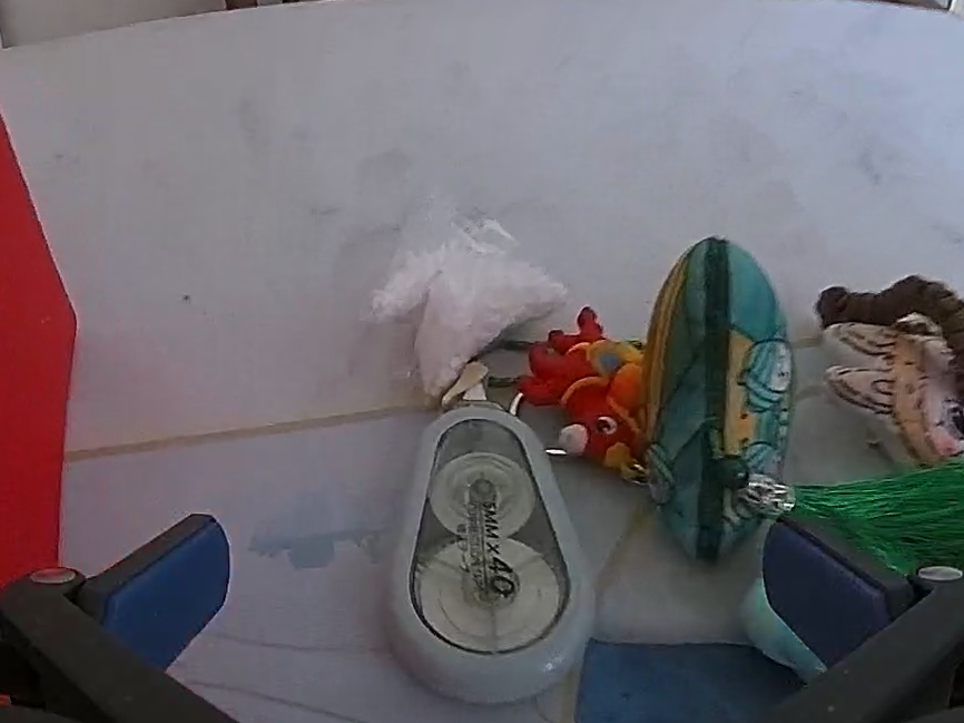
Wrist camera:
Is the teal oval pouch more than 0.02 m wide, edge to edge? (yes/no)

yes

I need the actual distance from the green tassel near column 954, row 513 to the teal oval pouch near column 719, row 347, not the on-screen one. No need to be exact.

roughly 0.08 m

